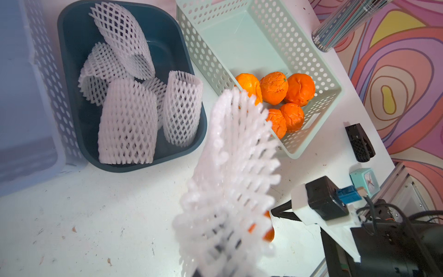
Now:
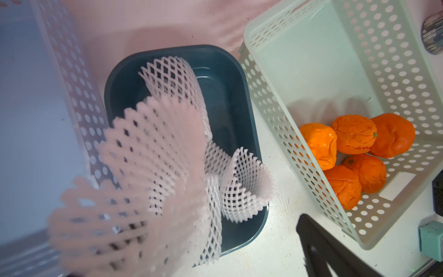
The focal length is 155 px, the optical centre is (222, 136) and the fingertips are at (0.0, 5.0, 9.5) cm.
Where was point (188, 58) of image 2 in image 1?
[133, 13]
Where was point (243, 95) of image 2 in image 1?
[180, 44]
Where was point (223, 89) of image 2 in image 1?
[168, 51]
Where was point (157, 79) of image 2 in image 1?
[104, 15]
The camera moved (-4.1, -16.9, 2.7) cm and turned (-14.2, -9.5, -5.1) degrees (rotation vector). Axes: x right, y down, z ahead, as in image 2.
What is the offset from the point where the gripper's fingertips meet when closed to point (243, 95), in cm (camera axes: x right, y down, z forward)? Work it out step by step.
Same point in image 1: (180, 44)
Lens distortion: small
Corrected for the turn = (180, 44) rotated by (14.2, 9.5, 5.1) degrees = (212, -17)
Disparity in y = -17 - 95 = -112 px
Pixels from centre = -17 - 136 = -153 px
Depth = (focal length × move down - pixels from centre × move ahead) / disparity = (155 × (-16.9) - (-153) × 2.7) / (-112) = (-2619.5 - (-413.1)) / (-112) = -2206.4 / (-112) = 19.7 cm
Right of the camera ≈ 2.7 cm
Down from the camera ≈ -4.8 cm
Offset = (right, down, depth) - fingertips = (2.7, -4.8, 19.7) - (0.0, 5.0, 9.5) = (2.7, -9.8, 10.2) cm
If I closed now, would that point be between the fingertips? no
